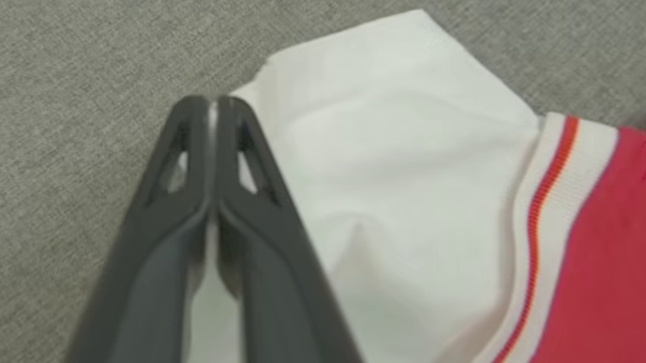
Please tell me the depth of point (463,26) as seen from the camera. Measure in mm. 201
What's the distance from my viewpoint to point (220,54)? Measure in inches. 7.1
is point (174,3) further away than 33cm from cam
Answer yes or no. no
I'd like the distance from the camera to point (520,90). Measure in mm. 201
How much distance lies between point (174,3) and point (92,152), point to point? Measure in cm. 5.5
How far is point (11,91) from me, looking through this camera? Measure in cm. 16.3
